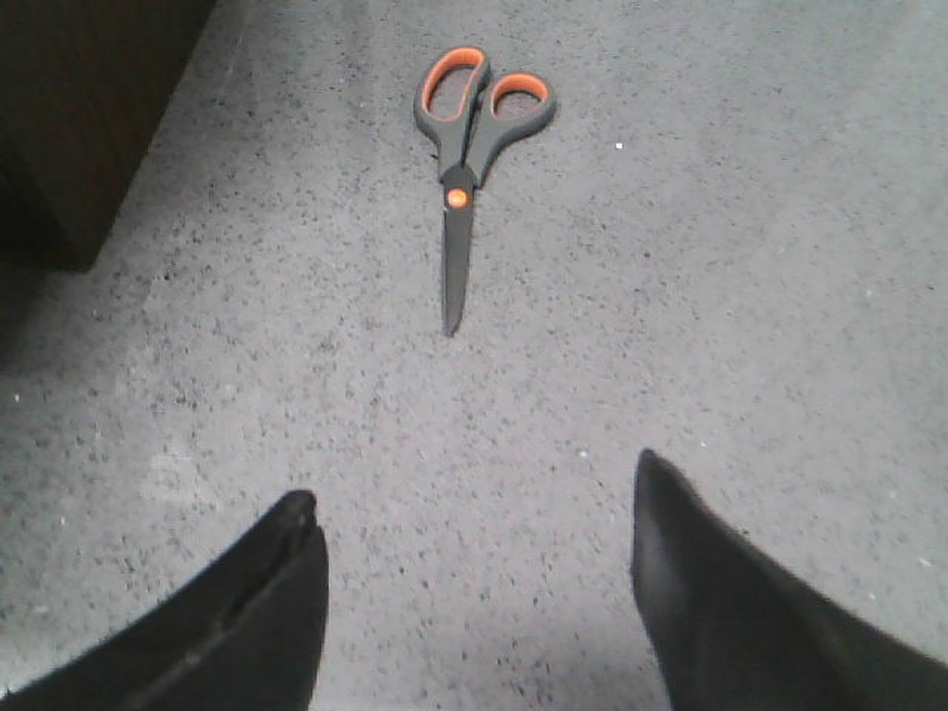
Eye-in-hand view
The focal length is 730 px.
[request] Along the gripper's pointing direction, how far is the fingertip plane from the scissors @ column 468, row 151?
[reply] 308 mm
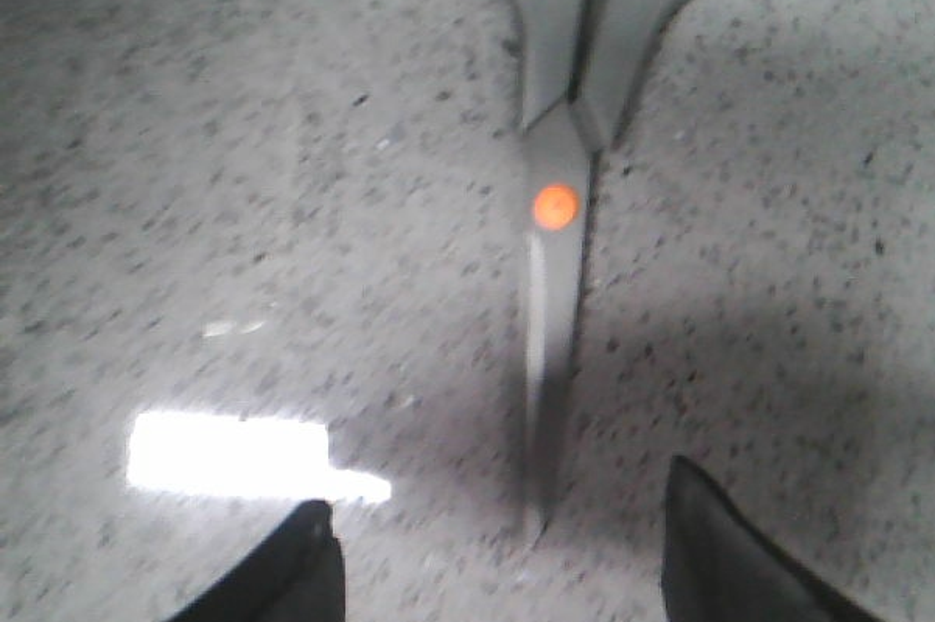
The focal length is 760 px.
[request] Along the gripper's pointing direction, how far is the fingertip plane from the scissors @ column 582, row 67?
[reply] 92 mm
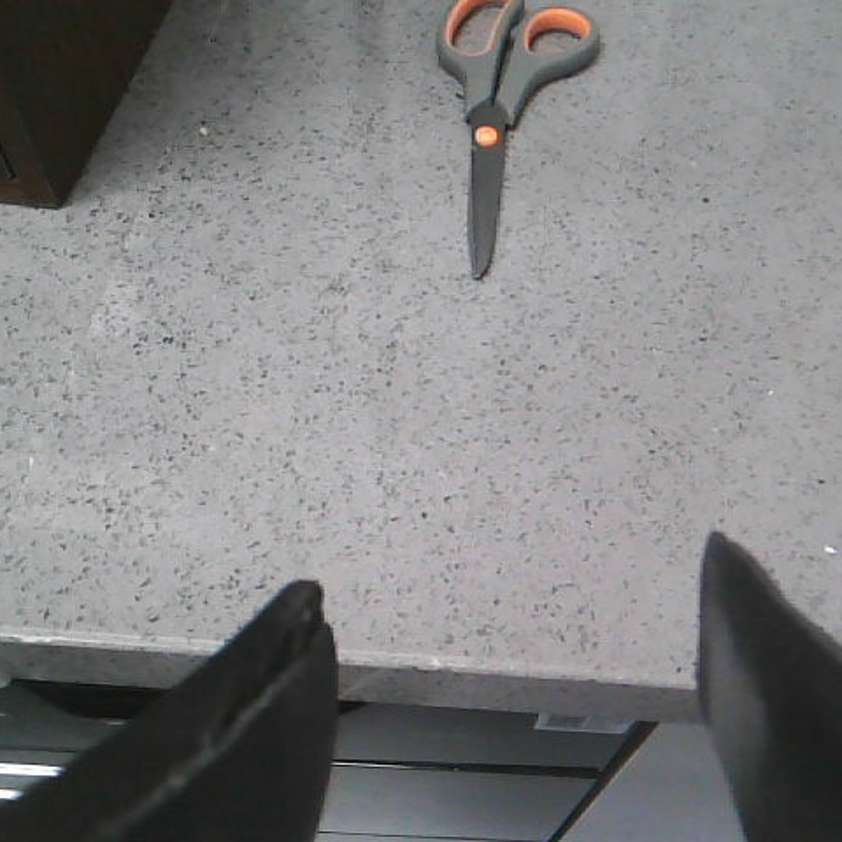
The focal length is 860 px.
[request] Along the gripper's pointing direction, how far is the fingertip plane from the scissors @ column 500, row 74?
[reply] 350 mm
